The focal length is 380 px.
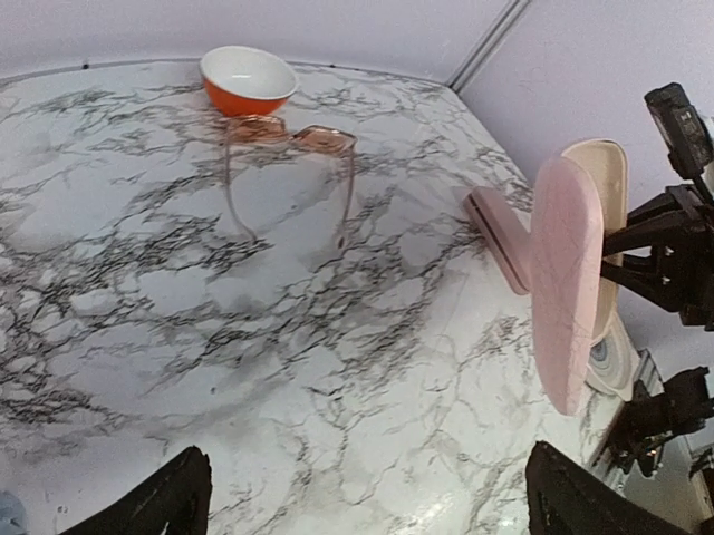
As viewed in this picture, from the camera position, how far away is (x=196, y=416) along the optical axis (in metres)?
0.235

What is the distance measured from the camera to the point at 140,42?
1.262ft

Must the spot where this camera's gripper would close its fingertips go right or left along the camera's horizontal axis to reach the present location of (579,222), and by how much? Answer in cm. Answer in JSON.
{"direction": "right", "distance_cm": 9.8}

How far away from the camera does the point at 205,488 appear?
0.090 m

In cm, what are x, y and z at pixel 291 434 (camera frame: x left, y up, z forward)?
(5.4, -11.8, 26.0)

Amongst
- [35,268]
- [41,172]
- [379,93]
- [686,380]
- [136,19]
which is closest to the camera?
[35,268]

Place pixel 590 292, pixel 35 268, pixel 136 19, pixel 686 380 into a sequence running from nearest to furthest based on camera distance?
pixel 590 292 < pixel 35 268 < pixel 136 19 < pixel 686 380

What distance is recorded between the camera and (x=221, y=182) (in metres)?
0.349

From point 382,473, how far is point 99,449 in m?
0.212

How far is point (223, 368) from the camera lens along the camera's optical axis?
26.3cm

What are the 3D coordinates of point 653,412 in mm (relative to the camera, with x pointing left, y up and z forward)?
(-429, -204, 420)

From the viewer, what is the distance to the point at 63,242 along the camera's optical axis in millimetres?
243

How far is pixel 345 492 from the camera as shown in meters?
0.253

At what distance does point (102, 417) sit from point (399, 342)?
0.259 m

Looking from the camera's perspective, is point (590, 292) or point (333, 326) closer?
point (590, 292)

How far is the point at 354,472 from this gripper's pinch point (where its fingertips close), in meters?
0.198

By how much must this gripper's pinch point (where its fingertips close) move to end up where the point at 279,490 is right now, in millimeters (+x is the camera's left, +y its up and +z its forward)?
(61, -100, 140)

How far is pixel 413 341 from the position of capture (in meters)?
0.355

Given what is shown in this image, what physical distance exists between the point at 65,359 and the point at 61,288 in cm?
5.8

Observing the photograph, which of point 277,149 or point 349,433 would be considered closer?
point 349,433

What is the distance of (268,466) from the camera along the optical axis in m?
0.240

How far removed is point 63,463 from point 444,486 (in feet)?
0.982

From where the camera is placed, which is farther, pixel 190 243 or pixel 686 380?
pixel 686 380

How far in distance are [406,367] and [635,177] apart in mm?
589

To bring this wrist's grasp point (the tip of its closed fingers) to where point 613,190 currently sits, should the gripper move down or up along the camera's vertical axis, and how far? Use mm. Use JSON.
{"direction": "up", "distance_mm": 107}

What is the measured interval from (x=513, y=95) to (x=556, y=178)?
694 millimetres

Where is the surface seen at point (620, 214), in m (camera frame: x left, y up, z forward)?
(-0.166, 0.039, 0.203)
